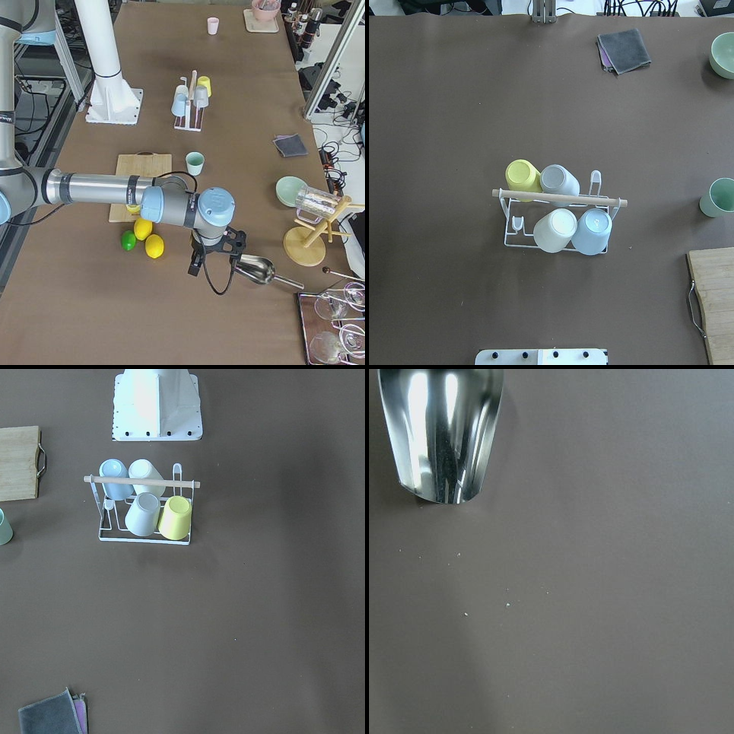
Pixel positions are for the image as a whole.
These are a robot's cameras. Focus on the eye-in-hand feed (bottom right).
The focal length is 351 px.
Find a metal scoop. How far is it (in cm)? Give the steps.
Pixel: (439, 430)
Edges: (389, 436), (493, 436)
Span in pixels = 493 - 389 = 104 px
True span ~ 8.4 cm
Distance = focal length * true span / span in pixels = 351 * 8.4 / 104 = 28.4 cm
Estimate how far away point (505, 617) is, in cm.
32.7
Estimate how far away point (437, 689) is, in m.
0.331
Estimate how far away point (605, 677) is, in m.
0.333
